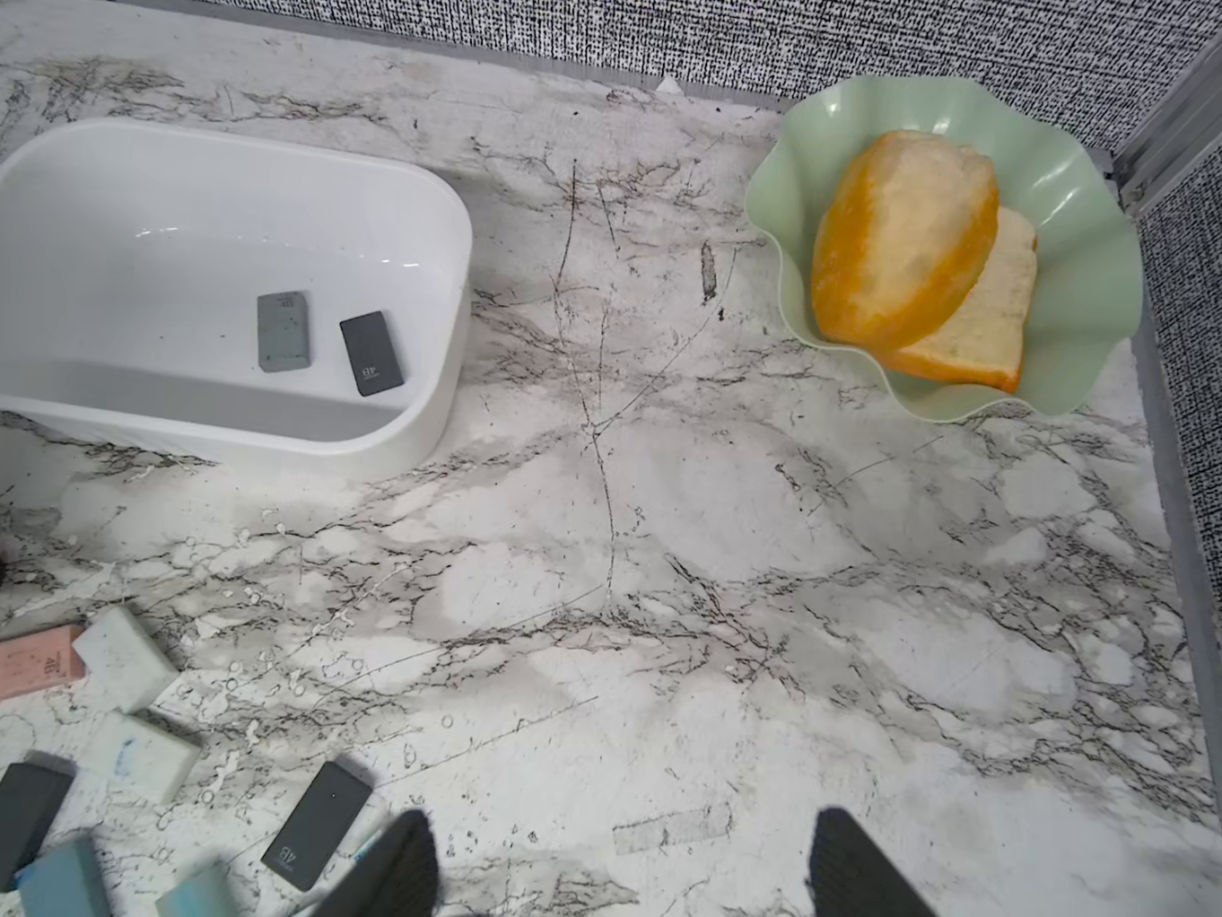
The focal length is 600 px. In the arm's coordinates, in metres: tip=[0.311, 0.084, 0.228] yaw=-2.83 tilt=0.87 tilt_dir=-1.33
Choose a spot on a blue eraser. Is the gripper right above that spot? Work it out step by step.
Blue eraser: pixel (62, 890)
Going straight down, the gripper lands at: (597, 806)
Offset right in the picture ~ -0.229 m
Offset up in the picture ~ -0.031 m
Picture right, in the arm's axes = (cos(yaw), sin(yaw)) = (cos(-2.83), sin(-2.83)) = (-0.952, -0.307)
Picture up, in the arm's axes = (-sin(yaw), cos(yaw)) = (0.307, -0.952)
Move = offset right * picture right + offset up * picture up = -0.229 * (-0.952, -0.307) + (-0.031) * (0.307, -0.952) = (0.208, 0.100) m
Target = tip + move = (0.311, 0.084) + (0.208, 0.100) = (0.519, 0.184) m
Length of the move = sqrt(0.208**2 + 0.100**2) = 0.231 m
Lined up (within 0.02 m)? 0.231 >= 0.02, so no
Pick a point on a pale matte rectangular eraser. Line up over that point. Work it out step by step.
Pale matte rectangular eraser: pixel (116, 647)
Going straight down, the gripper lands at: (597, 806)
Offset right in the picture ~ -0.235 m
Offset up in the picture ~ 0.065 m
Picture right, in the arm's axes = (cos(yaw), sin(yaw)) = (cos(-2.83), sin(-2.83)) = (-0.952, -0.307)
Picture up, in the arm's axes = (-sin(yaw), cos(yaw)) = (0.307, -0.952)
Move = offset right * picture right + offset up * picture up = -0.235 * (-0.952, -0.307) + 0.065 * (0.307, -0.952) = (0.244, 0.010) m
Target = tip + move = (0.311, 0.084) + (0.244, 0.010) = (0.555, 0.094) m
Length of the move = sqrt(0.244**2 + 0.010**2) = 0.244 m
Already lined up (within 0.02 m)? 0.244 >= 0.02, so no
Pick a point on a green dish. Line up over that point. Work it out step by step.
Green dish: pixel (1085, 314)
Going straight down, the gripper lands at: (597, 806)
Offset right in the picture ~ 0.275 m
Offset up in the picture ~ 0.243 m
Picture right, in the arm's axes = (cos(yaw), sin(yaw)) = (cos(-2.83), sin(-2.83)) = (-0.952, -0.307)
Picture up, in the arm's axes = (-sin(yaw), cos(yaw)) = (0.307, -0.952)
Move = offset right * picture right + offset up * picture up = 0.275 * (-0.952, -0.307) + 0.243 * (0.307, -0.952) = (-0.187, -0.316) m
Target = tip + move = (0.311, 0.084) + (-0.187, -0.316) = (0.124, -0.232) m
Length of the move = sqrt((-0.187)**2 + (-0.316)**2) = 0.367 m
Already lined up (within 0.02 m)? 0.367 >= 0.02, so no
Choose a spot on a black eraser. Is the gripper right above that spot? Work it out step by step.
Black eraser: pixel (325, 811)
Going straight down, the gripper lands at: (597, 806)
Offset right in the picture ~ -0.125 m
Offset up in the picture ~ -0.002 m
Picture right, in the arm's axes = (cos(yaw), sin(yaw)) = (cos(-2.83), sin(-2.83)) = (-0.952, -0.307)
Picture up, in the arm's axes = (-sin(yaw), cos(yaw)) = (0.307, -0.952)
Move = offset right * picture right + offset up * picture up = -0.125 * (-0.952, -0.307) + (-0.002) * (0.307, -0.952) = (0.118, 0.040) m
Target = tip + move = (0.311, 0.084) + (0.118, 0.040) = (0.429, 0.124) m
Length of the move = sqrt(0.118**2 + 0.040**2) = 0.125 m
Lined up (within 0.02 m)? 0.125 >= 0.02, so no
